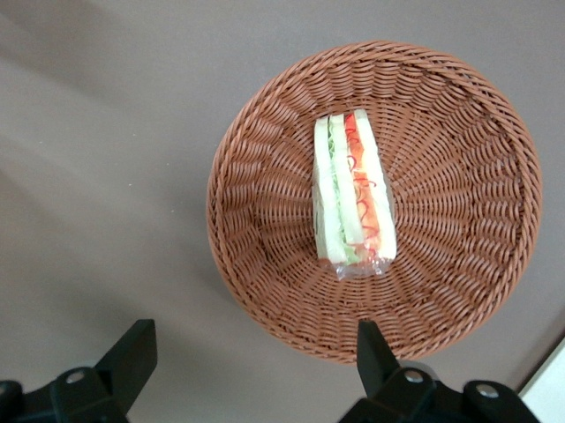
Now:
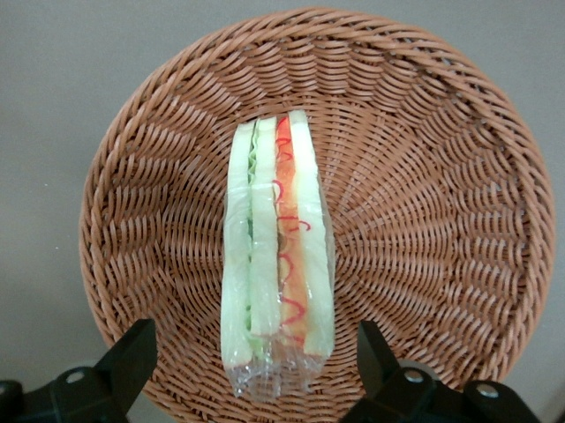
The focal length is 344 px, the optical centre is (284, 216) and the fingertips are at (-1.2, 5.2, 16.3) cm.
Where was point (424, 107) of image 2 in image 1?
[449, 106]
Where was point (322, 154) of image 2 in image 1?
[375, 140]
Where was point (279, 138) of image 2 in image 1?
[347, 128]
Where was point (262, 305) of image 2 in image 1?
[351, 228]
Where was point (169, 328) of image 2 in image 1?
[259, 268]
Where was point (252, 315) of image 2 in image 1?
[345, 234]
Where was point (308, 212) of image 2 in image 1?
[374, 175]
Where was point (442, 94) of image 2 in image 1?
[462, 98]
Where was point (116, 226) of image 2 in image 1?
[230, 191]
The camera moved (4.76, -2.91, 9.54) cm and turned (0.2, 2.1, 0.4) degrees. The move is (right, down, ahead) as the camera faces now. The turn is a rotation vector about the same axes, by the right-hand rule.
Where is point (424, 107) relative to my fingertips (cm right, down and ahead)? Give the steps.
Same point in image 1: (449, 106)
Lens distortion: small
Corrected for the turn = (449, 106) rotated by (-0.2, -2.1, -0.4) degrees = (433, 108)
Disparity in x = 433 - 424 = 9 px, too small to triangulate
Depth by eye ≈ 21.6 cm
Right of the camera = (x - centre x) · depth / focal length = (424 - 284) · 21.6 / 344 = 8.8 cm
Down from the camera = (y - centre y) · depth / focal length = (107 - 216) · 21.6 / 344 = -6.8 cm
Offset = (right, down, depth) - fingertips = (8.8, -6.8, 21.6) - (-1.2, 5.2, 16.3) = (10.0, -12.0, 5.3) cm
Between the fingers? no
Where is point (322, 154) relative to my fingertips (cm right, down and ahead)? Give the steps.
Same point in image 1: (375, 140)
Lens distortion: small
Corrected for the turn = (375, 140) rotated by (-0.2, -2.1, -0.4) degrees = (361, 141)
Disparity in x = 361 - 322 = 39 px
Pixels from centre = 361 - 284 = 77 px
Depth = (focal length · move right - pixels from centre · move ahead) / disparity = (344 · 4.76 - 77 · 9.54) / 39 = (1637.44 - 734.58) / 39 = 902.86 / 39 = 23.2 cm
Right of the camera = (x - centre x) · depth / focal length = (322 - 284) · 23.2 / 344 = 2.6 cm
Down from the camera = (y - centre y) · depth / focal length = (154 - 216) · 23.2 / 344 = -4.2 cm
Offset = (right, down, depth) - fingertips = (2.6, -4.2, 23.2) - (-1.2, 5.2, 16.3) = (3.8, -9.4, 6.9) cm
Between the fingers? no
